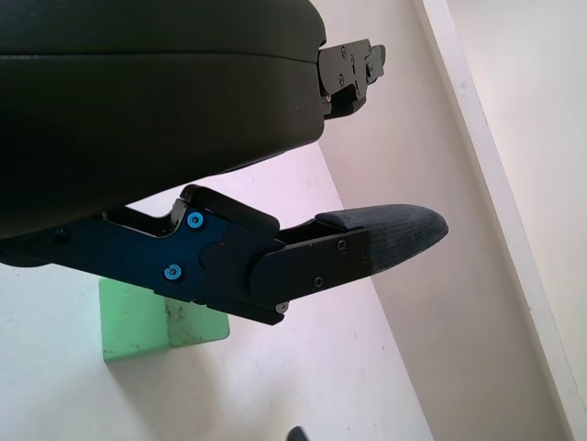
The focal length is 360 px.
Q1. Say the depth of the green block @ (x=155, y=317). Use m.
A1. 0.170 m.

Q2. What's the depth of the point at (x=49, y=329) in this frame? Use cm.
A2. 16.5 cm.

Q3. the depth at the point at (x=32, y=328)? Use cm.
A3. 16.0 cm.

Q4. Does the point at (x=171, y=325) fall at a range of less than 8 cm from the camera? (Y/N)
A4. N.

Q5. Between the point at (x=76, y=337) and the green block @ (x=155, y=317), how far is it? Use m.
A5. 0.042 m.

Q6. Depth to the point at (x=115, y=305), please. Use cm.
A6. 18.3 cm.

